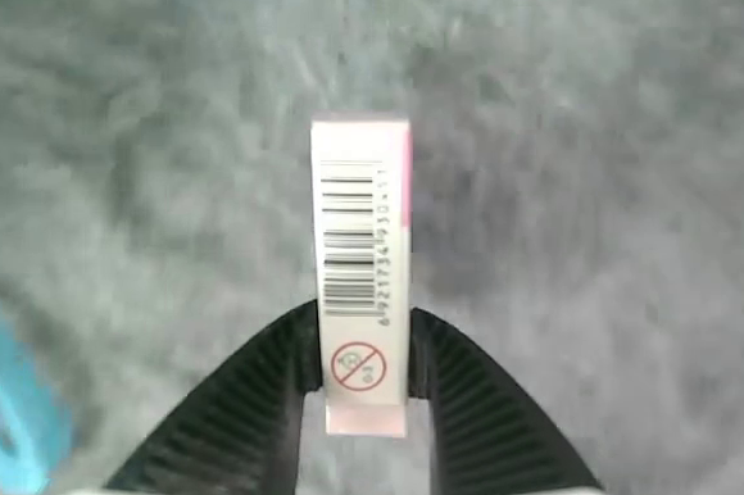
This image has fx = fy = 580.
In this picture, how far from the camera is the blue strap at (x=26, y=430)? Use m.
~0.168m
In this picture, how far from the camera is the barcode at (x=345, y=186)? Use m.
~0.103m
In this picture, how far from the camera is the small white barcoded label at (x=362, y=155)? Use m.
~0.101m
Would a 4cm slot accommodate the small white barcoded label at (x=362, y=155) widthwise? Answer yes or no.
yes
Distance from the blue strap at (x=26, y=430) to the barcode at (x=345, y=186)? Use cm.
~13.6cm
